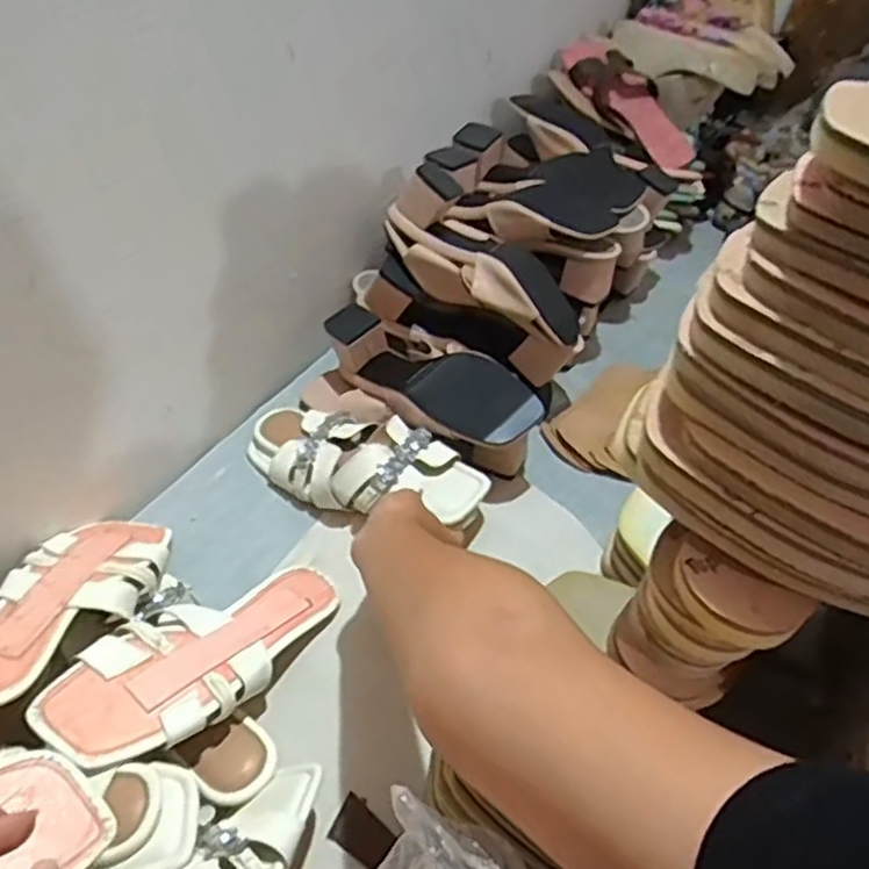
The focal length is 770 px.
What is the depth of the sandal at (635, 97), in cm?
108.4
